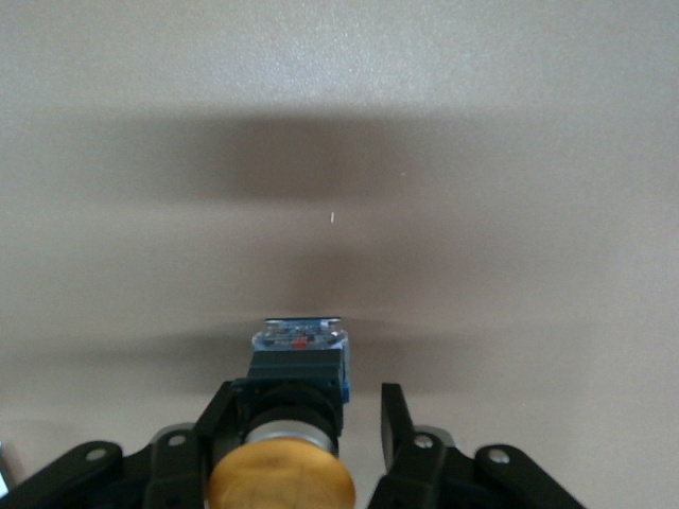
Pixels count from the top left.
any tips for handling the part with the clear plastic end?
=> hold the body, don't squeeze the clear plastic
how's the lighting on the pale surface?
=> It's uneven, with a brighter glossy patch at the top and soft, blurry shadows across the middle.
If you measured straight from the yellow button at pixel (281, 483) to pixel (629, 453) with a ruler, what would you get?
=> Just about 18.7 centimeters.
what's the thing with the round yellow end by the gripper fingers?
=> a push button switch
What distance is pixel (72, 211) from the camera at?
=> It's roughly 15.4 centimeters from the lens.
